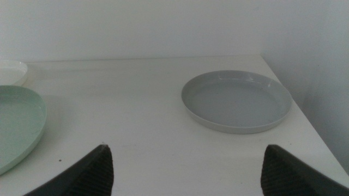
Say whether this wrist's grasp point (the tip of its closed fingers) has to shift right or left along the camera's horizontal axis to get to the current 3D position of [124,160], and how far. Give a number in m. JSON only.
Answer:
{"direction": "left", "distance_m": 0.074}

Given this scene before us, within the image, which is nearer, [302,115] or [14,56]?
[302,115]

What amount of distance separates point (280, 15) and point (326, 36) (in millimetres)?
117

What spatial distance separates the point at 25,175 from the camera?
0.312 metres

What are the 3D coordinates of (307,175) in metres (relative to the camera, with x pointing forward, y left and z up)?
(0.086, -0.046, -0.027)

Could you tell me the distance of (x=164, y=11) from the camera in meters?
0.564

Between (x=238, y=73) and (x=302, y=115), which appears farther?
(x=238, y=73)

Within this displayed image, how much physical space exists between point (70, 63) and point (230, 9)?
0.397 metres

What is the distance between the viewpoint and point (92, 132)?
0.382 m

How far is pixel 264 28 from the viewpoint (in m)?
0.585

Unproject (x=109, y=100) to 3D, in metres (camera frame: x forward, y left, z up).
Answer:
(0.459, 0.120, -0.006)

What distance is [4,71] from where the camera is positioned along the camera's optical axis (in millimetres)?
556

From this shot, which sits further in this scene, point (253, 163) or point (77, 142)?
point (77, 142)

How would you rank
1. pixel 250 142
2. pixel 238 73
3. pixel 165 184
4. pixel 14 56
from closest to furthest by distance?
pixel 165 184
pixel 250 142
pixel 238 73
pixel 14 56

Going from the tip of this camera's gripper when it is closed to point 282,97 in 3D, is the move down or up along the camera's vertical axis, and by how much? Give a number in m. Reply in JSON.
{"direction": "up", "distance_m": 0.031}

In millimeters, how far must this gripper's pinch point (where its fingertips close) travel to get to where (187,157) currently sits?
220

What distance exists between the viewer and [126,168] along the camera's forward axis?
319 mm

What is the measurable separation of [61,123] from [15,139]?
0.218 ft

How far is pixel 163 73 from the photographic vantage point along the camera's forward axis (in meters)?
0.554

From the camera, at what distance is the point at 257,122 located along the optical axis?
1.268 feet

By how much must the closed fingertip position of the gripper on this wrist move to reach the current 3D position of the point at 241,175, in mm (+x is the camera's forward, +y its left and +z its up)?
(186, -75, -65)

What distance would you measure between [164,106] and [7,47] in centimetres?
45.8

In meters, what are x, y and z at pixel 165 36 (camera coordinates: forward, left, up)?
(0.597, 0.022, 0.147)

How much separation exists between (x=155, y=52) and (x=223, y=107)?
0.270 meters

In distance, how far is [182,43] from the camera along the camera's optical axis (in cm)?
60.6

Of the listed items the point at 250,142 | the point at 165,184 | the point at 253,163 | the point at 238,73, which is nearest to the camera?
the point at 165,184

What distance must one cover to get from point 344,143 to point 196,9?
421 mm
